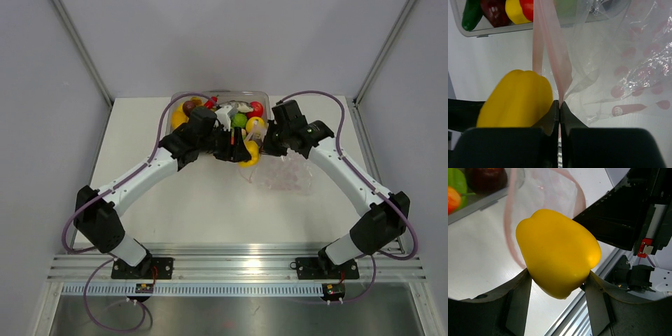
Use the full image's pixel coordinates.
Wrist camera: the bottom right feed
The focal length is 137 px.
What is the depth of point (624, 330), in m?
0.061
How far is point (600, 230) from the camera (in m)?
0.156
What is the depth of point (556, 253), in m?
0.113
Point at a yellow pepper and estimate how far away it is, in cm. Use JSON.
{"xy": [557, 252], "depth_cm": 11.4}
